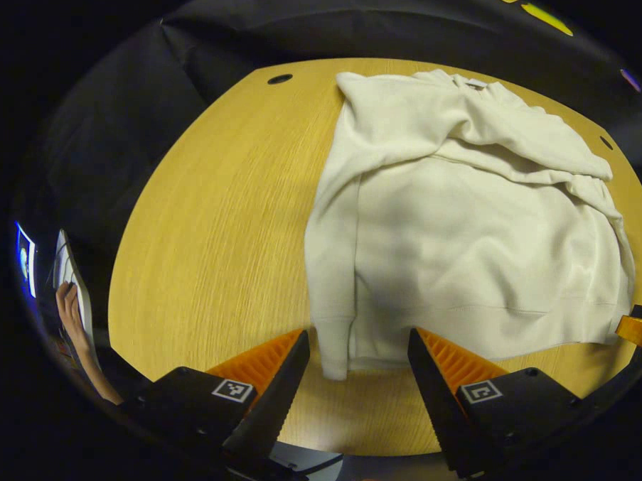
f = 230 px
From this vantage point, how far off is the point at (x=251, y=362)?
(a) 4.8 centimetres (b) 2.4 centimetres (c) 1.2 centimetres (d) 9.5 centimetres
d
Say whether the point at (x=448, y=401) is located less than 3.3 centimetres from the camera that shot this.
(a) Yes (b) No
b
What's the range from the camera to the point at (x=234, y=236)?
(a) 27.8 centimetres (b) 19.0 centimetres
b
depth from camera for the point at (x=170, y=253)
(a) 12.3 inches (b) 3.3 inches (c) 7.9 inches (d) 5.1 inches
c
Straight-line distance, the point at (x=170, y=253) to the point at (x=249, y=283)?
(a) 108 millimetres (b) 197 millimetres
a
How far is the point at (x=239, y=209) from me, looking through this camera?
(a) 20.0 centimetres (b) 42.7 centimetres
a
